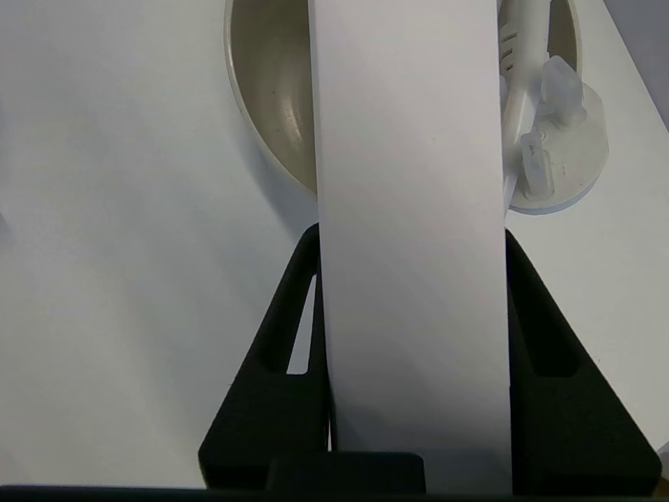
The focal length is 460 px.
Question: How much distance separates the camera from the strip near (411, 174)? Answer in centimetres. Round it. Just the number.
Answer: 8

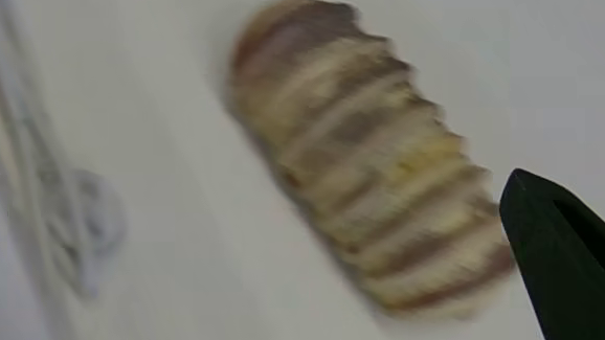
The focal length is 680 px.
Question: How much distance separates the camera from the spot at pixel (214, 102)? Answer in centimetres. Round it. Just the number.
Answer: 33

